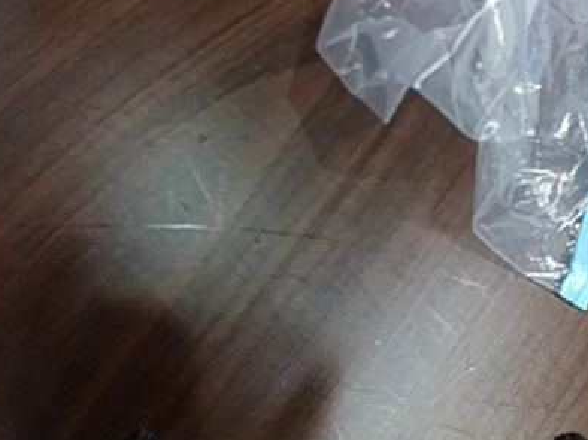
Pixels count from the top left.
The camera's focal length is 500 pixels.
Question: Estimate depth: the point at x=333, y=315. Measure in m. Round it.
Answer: roughly 0.14 m

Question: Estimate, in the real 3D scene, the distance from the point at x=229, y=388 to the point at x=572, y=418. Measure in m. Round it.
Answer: roughly 0.13 m

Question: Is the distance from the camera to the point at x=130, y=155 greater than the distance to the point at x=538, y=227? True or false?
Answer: false

